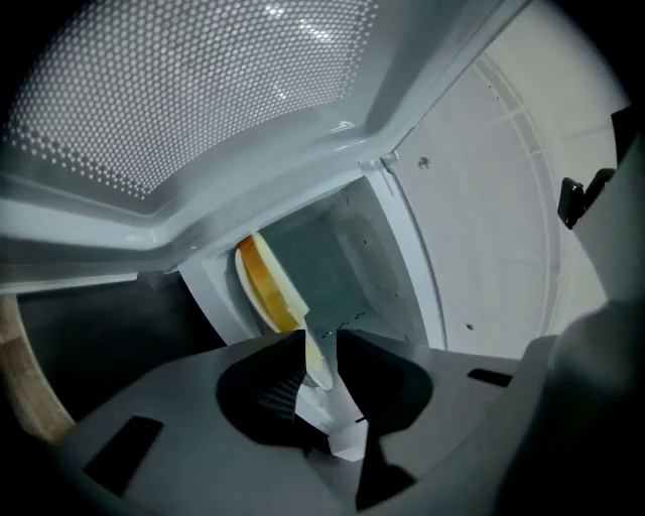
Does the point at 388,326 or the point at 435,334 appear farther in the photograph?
the point at 388,326

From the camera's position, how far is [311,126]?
66mm

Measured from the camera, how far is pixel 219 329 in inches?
4.93

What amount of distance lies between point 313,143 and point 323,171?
30mm

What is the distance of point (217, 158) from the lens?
0.054 m

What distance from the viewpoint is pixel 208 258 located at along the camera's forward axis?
0.127 m

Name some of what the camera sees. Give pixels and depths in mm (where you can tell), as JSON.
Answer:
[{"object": "open door", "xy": [201, 101]}, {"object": "plate", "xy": [263, 287], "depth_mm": 148}]

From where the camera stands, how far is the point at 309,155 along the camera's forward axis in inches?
3.16

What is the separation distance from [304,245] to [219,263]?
24.7 centimetres

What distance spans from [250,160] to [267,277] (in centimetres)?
11.2

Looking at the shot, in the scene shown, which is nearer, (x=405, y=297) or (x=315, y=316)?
(x=405, y=297)

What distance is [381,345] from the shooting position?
6.7 centimetres

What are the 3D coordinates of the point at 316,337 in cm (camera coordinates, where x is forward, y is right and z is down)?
(39.0, -1.5, 21.7)

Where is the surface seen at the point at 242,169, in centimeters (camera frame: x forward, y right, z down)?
(6.8, -4.2, -4.6)

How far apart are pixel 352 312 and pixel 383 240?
0.982 ft

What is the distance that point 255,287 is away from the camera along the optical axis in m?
0.149

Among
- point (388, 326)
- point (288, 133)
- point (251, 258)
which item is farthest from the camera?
point (388, 326)

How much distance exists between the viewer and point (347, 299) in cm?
41.0
